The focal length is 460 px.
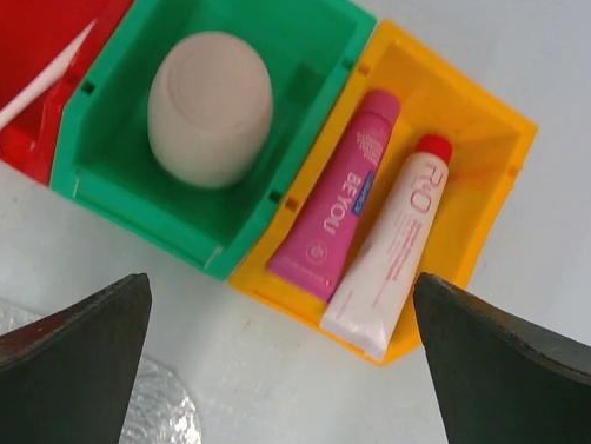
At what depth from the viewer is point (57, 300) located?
0.30 metres

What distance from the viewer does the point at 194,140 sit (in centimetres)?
22.5

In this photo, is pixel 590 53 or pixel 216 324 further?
pixel 590 53

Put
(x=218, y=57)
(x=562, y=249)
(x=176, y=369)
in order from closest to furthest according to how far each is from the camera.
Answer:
(x=218, y=57)
(x=176, y=369)
(x=562, y=249)

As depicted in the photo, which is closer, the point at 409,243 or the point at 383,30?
the point at 383,30

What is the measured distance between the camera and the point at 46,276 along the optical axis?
0.971 ft

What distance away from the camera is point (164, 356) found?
0.31 m

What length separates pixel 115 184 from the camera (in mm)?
267

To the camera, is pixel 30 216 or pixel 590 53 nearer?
pixel 30 216

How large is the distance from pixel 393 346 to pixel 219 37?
8.12 inches

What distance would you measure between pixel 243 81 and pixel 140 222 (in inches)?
4.33

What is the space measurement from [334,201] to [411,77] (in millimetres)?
91

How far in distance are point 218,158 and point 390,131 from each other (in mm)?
131

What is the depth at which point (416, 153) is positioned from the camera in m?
0.33

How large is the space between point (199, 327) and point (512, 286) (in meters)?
0.24

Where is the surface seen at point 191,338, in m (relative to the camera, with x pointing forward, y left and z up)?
(0.312, 0.071, -0.080)

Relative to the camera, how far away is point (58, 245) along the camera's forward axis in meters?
0.30

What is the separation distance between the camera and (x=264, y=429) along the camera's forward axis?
31.8 centimetres

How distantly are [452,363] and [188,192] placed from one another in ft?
0.76

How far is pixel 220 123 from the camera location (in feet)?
0.72

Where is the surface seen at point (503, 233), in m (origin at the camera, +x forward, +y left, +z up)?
(0.369, -0.165, -0.010)

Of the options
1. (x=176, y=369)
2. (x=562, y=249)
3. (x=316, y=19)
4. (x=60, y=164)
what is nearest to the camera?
(x=60, y=164)

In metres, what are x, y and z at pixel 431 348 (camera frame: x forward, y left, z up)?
(0.134, -0.040, -0.037)
